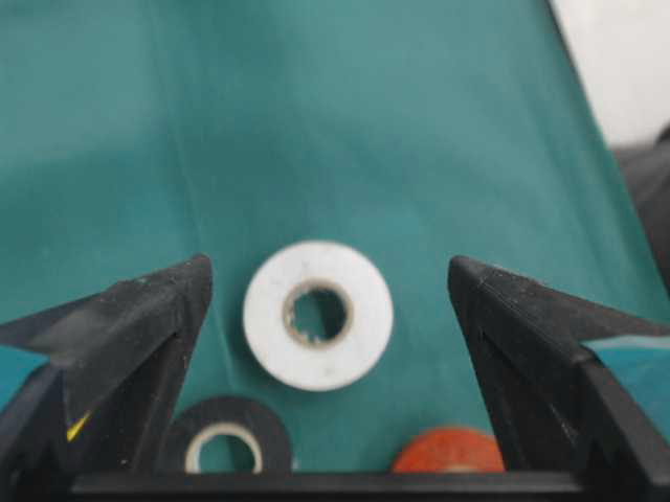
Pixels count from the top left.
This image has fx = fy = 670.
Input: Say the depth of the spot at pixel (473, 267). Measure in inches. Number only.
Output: 5.9
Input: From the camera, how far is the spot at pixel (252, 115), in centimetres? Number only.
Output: 38.3
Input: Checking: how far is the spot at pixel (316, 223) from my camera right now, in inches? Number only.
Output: 14.6
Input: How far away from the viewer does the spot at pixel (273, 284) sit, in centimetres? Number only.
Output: 34.5
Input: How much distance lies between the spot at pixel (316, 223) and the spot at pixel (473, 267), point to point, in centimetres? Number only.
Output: 22.5
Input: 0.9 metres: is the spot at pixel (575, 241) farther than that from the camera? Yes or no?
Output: no
